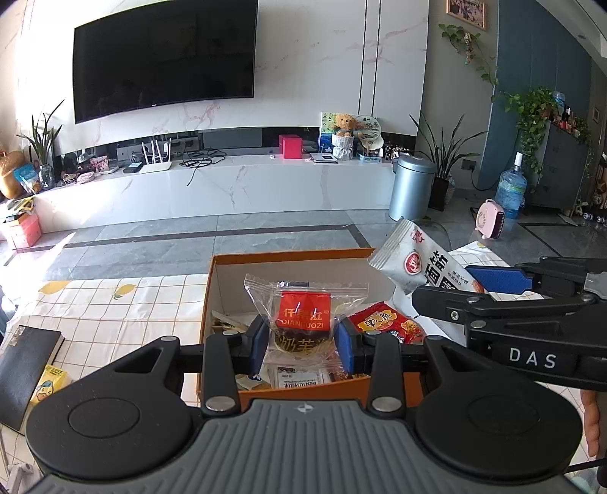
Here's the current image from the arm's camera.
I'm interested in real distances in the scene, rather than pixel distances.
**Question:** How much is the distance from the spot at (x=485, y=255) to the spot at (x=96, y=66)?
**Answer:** approx. 2.10 meters

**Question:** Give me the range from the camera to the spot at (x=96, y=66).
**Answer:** approx. 1.06 meters

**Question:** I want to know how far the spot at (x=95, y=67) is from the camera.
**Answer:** approx. 1.05 meters

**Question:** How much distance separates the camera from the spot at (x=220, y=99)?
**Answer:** approx. 1.49 meters

